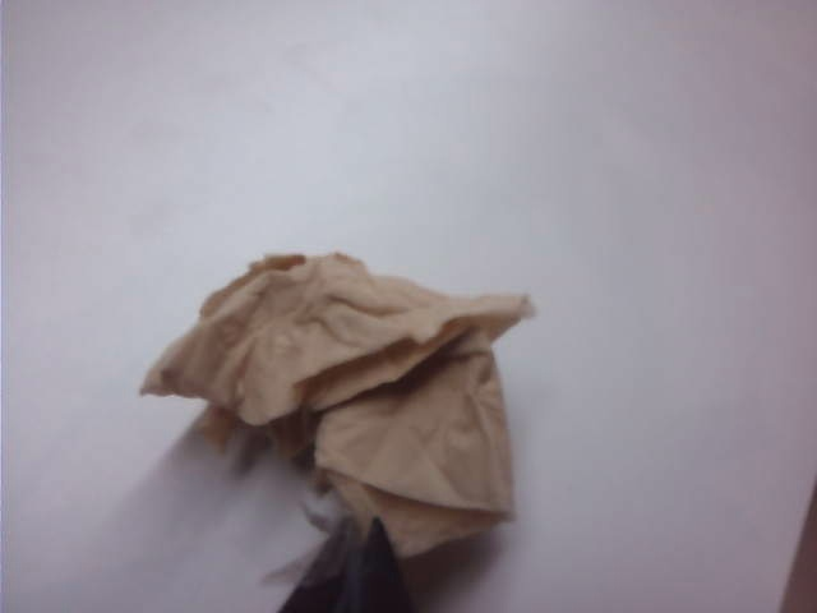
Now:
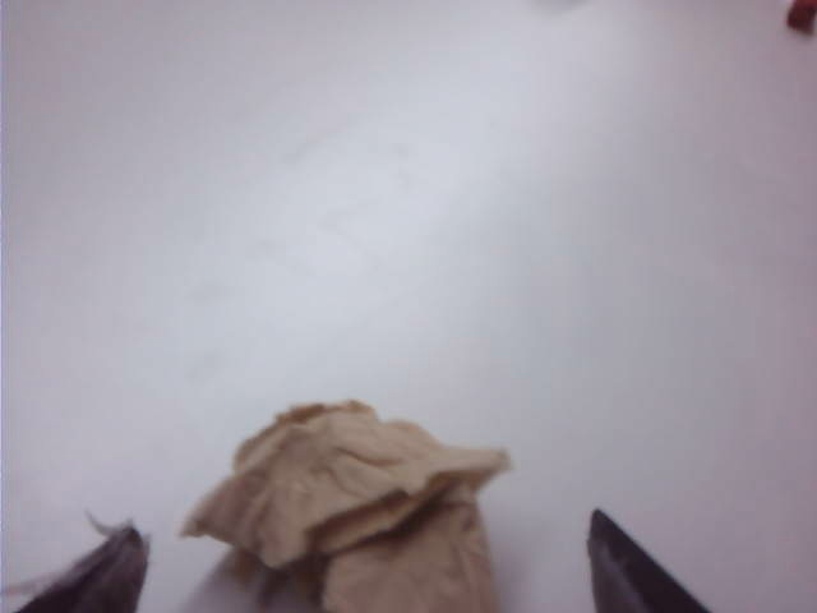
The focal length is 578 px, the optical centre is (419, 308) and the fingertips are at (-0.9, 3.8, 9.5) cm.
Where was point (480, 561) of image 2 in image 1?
[497, 414]
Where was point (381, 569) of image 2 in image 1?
[383, 424]
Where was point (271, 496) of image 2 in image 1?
[251, 347]
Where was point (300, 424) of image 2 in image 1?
[281, 271]
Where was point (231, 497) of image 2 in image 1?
[204, 347]
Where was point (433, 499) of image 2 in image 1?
[442, 351]
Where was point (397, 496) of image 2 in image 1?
[405, 344]
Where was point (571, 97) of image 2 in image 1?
out of view
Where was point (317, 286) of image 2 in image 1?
[279, 129]
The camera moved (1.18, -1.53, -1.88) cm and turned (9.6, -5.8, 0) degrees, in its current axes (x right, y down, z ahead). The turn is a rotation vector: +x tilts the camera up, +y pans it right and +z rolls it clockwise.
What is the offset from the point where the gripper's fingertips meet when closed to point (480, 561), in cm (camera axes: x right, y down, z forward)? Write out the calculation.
Same point in image 1: (497, 414)
Lens distortion: small
With the camera's turn undone = (497, 414) rotated by (-9.6, 5.8, 0) degrees = (563, 522)
Shift in x = 563 − 480 = 83 px
Pixels from centre = 563 − 419 = 144 px
Depth = (focal length × move right − pixels from centre × move ahead) / shift = (578 × 1.18 − 144 × (-1.88)) / 83 = (682.04 − (-270.72)) / 83 = 952.76 / 83 = 11.5 cm
Right of the camera = (x − centre x) × depth / focal length = (480 − 419) × 11.5 / 578 = 1.2 cm
Down from the camera = (y − centre y) × depth / focal length = (561 − 308) × 11.5 / 578 = 5.0 cm
Offset = (right, down, depth) − fingertips = (1.2, 5.0, 11.5) − (-0.9, 3.8, 9.5) = (2.1, 1.2, 2.0) cm
If I closed now, would that point be between the fingertips? no
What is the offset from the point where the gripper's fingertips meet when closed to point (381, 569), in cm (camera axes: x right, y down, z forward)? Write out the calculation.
Same point in image 1: (383, 424)
Lens distortion: small
With the camera's turn undone = (383, 424) rotated by (-9.6, 5.8, 0) degrees = (441, 529)
Shift in x = 441 − 381 = 60 px
Pixels from centre = 441 − 419 = 22 px
Depth = (focal length × move right − pixels from centre × move ahead) / shift = (578 × 1.18 − 22 × (-1.88)) / 60 = (682.04 − (-41.36)) / 60 = 723.4 / 60 = 12.1 cm
Right of the camera = (x − centre x) × depth / focal length = (381 − 419) × 12.1 / 578 = -0.8 cm
Down from the camera = (y − centre y) × depth / focal length = (569 − 308) × 12.1 / 578 = 5.5 cm
Offset = (right, down, depth) − fingertips = (-0.8, 5.5, 12.1) − (-0.9, 3.8, 9.5) = (0.1, 1.7, 2.6) cm
If I closed now, would that point be between the fingertips? no
